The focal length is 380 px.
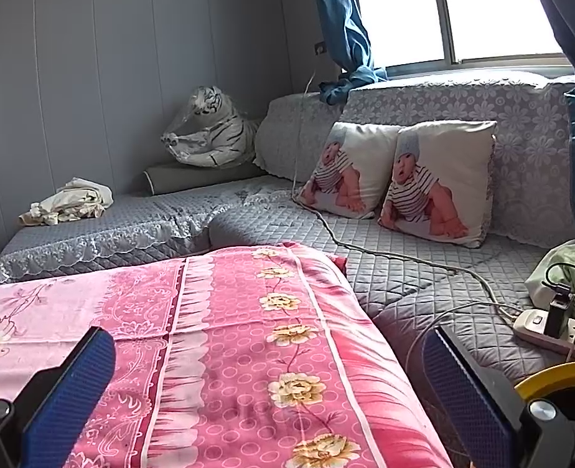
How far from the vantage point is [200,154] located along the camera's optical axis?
2.246 m

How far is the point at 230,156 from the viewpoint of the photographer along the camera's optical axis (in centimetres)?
232.6

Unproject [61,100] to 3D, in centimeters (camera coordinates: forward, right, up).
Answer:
(199.4, -141.5, 82.9)

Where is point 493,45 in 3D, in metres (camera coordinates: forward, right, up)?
(1.447, 0.979, 0.865)

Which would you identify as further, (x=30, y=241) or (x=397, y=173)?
(x=30, y=241)

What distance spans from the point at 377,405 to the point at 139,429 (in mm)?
214

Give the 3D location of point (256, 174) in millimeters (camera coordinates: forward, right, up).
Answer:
(2398, -198, 377)

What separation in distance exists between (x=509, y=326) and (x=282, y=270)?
16.27 inches

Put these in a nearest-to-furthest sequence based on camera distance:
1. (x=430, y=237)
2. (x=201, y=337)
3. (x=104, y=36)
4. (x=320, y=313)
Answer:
(x=201, y=337)
(x=320, y=313)
(x=430, y=237)
(x=104, y=36)

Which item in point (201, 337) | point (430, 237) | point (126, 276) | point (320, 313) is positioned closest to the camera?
point (201, 337)

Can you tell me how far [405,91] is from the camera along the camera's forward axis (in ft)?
4.732

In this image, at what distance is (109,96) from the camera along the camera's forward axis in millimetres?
2143

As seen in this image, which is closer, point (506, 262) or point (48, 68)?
point (506, 262)

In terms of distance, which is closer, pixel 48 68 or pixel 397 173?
pixel 397 173

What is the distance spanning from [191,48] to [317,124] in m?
1.115

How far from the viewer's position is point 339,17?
1806 mm

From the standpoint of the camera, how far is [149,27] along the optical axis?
7.044ft

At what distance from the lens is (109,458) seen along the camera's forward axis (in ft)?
0.852

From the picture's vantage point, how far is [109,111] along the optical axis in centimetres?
216.6

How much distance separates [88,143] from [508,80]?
2.285 m

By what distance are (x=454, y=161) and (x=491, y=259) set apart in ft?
1.042

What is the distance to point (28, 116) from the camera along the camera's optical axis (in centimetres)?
191.2

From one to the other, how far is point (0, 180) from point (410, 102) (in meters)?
2.353
